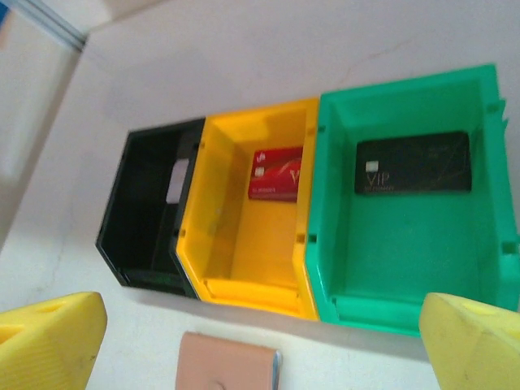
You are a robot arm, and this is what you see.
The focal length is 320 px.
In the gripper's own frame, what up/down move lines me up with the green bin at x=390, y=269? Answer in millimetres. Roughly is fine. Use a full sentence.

The up/down offset of the green bin at x=390, y=269 from the tool axis, in the tool frame, is 102 mm down.

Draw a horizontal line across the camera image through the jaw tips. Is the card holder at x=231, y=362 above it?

No.

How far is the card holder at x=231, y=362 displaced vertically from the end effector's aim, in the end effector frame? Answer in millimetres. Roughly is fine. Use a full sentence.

On the wrist cam picture, the card holder at x=231, y=362 is away from where the fingers aim, vertically, by 195 mm down.

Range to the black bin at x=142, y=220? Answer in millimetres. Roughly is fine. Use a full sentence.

Seen from the camera, the black bin at x=142, y=220 lies at a depth of 391 mm.

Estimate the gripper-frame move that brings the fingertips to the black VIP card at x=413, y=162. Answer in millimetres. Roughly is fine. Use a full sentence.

The TCP reaches the black VIP card at x=413, y=162 after a tool-frame translation of 132 mm right, 27 mm down and 193 mm forward.

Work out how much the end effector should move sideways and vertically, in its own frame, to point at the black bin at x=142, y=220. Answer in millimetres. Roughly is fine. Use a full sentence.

To line the gripper up with the black bin at x=142, y=220 in its own frame, it should move 146 mm left and 132 mm down.

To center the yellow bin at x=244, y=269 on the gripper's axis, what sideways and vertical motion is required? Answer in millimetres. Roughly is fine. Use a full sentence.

To line the gripper up with the yellow bin at x=244, y=269 in its own frame, it should move 17 mm left and 145 mm down.

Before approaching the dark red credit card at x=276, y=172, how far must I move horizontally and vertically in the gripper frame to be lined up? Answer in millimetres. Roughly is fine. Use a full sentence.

The sideways and vertical offset from the gripper's axis to the dark red credit card at x=276, y=172 is 15 mm right and 59 mm down.

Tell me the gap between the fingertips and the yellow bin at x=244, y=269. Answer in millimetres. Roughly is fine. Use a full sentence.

The straight-line distance between the gripper tips and the yellow bin at x=244, y=269 is 242 mm.

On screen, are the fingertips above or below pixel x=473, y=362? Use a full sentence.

In the photo, the fingertips are above pixel x=473, y=362.

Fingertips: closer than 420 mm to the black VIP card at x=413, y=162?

Yes.

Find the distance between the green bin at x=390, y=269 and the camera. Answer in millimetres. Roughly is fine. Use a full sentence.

In camera coordinates, the green bin at x=390, y=269 has a depth of 265 mm.

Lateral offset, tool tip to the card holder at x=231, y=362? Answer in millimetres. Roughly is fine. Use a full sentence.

Relative to the jaws, the side-to-side position of the card holder at x=231, y=362 is 27 mm left.

